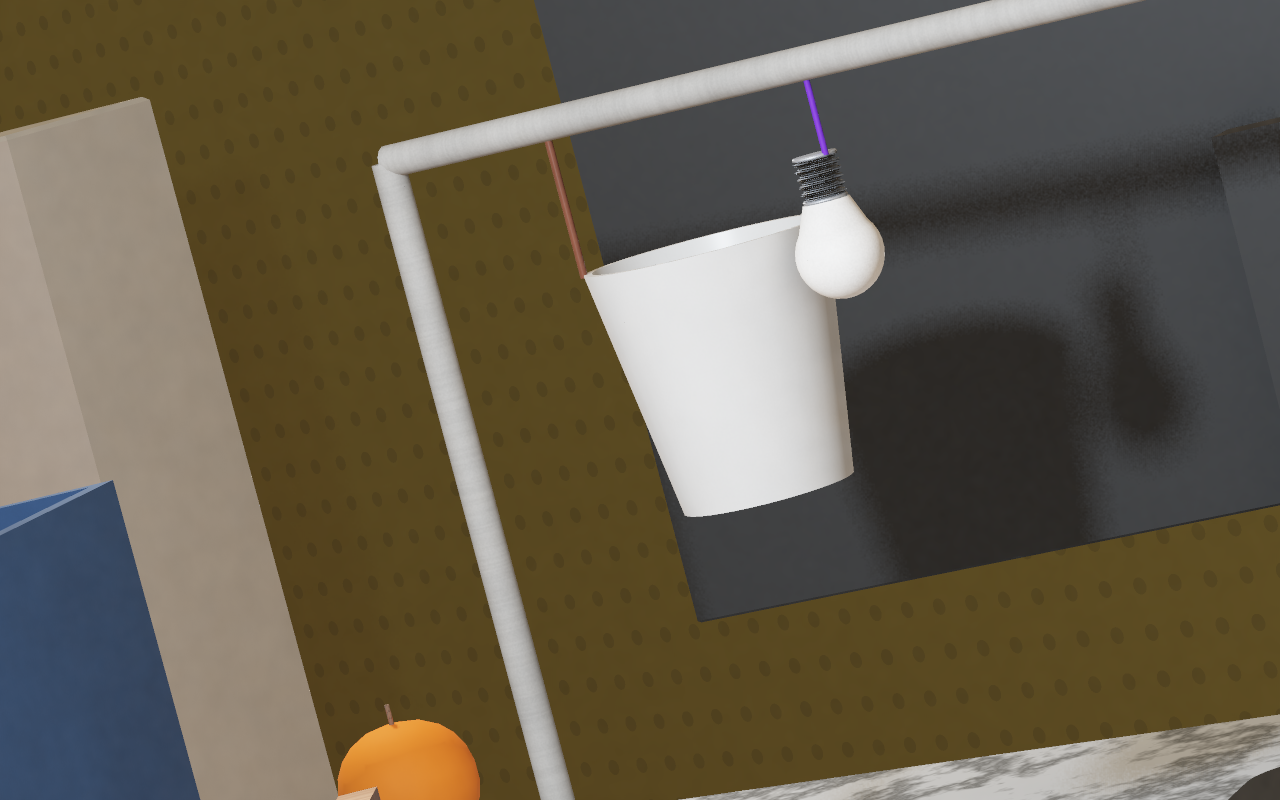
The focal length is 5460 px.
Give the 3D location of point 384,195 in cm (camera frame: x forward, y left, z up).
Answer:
(200.2, 9.4, 7.5)

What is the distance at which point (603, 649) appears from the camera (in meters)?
5.837

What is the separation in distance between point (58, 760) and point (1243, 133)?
67.6cm

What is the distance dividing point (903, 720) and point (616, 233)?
3.312 m

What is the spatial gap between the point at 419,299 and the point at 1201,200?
33.9cm

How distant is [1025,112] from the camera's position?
85.49 inches

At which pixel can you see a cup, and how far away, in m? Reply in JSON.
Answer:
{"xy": [731, 366], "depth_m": 1.934}

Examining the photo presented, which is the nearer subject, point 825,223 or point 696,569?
point 825,223

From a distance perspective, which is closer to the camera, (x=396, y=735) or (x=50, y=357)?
(x=396, y=735)

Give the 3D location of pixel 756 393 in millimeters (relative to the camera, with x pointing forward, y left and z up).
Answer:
(1937, -41, 2)

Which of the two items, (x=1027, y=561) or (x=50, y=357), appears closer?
(x=50, y=357)

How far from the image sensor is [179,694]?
4.391m

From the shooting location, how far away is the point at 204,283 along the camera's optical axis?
6183 mm

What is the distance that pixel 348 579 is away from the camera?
612.9 centimetres

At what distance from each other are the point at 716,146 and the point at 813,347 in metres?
0.291

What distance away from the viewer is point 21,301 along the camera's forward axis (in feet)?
14.297

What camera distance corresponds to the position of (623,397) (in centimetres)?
570.9

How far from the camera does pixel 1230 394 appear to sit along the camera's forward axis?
2162 millimetres
